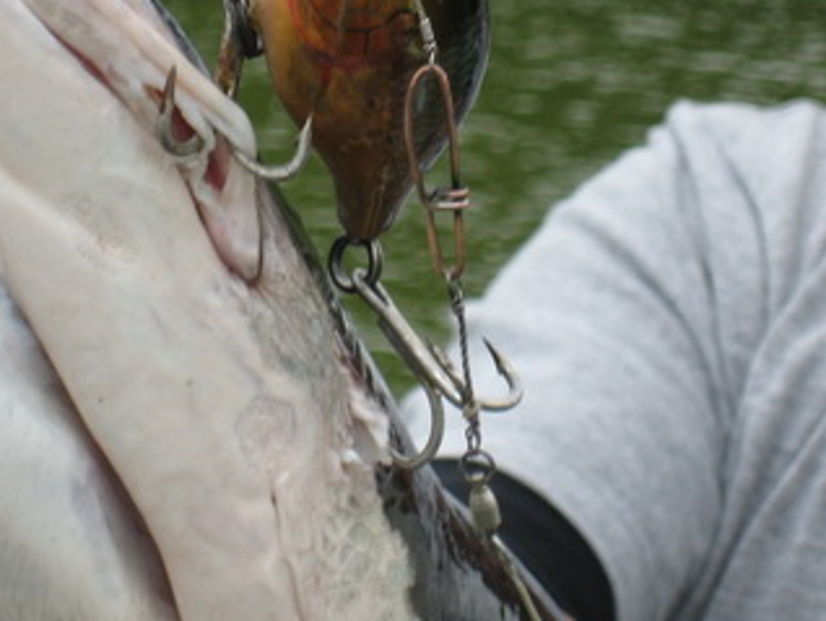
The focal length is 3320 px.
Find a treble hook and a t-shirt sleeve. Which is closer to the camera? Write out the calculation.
Treble hook: at (419, 352), depth ≈ 54.9 cm
T-shirt sleeve: at (658, 333), depth ≈ 91.1 cm
Comparison: 54.9 < 91.1
Closer: treble hook
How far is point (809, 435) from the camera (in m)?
0.915
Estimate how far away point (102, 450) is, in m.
0.531
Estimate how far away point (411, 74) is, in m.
0.541
